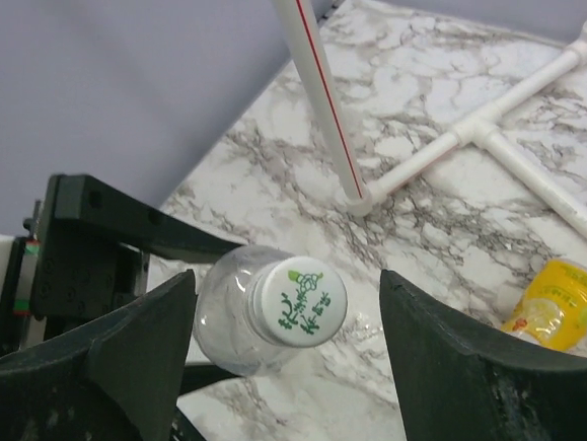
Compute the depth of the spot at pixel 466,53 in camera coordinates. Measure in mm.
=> 601 mm
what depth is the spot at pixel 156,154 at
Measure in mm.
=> 639 mm
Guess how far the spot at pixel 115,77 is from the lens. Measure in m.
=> 0.534 m
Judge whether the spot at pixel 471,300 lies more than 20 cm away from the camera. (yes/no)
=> yes
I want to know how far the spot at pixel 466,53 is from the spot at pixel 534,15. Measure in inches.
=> 3.8 in
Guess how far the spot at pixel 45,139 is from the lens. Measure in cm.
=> 50.1 cm
